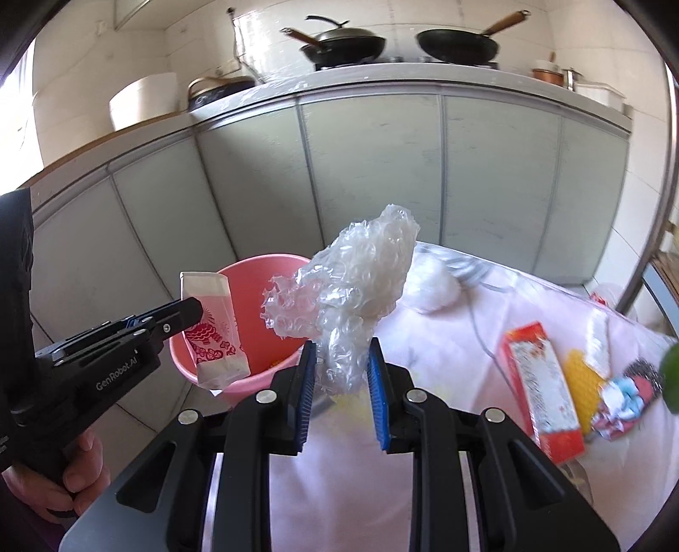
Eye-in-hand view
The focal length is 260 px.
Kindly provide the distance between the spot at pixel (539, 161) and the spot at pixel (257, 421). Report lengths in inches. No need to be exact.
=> 35 in
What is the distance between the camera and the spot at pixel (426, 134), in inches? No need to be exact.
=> 24 in
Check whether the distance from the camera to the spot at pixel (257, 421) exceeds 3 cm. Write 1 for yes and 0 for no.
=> 1
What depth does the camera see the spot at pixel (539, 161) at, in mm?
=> 552 mm
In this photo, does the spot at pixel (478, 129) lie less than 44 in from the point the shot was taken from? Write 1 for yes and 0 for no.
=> 1
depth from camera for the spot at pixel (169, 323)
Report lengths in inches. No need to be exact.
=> 5 in
